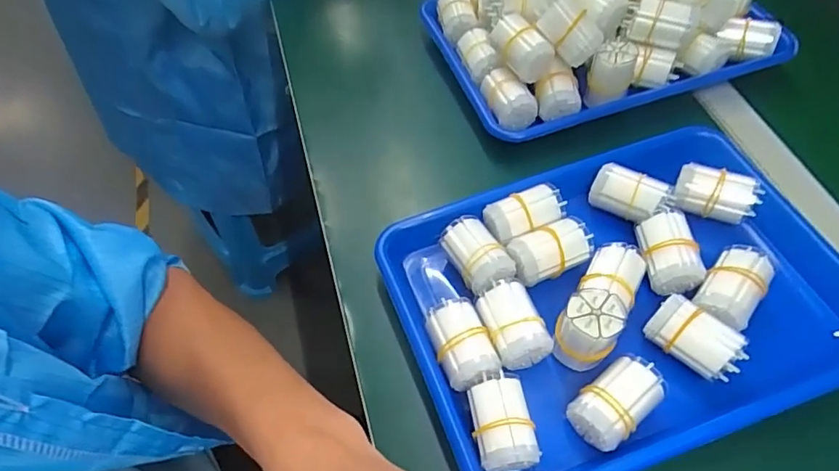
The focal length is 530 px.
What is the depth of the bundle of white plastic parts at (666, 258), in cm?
41.3
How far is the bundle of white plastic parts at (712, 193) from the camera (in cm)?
43.1
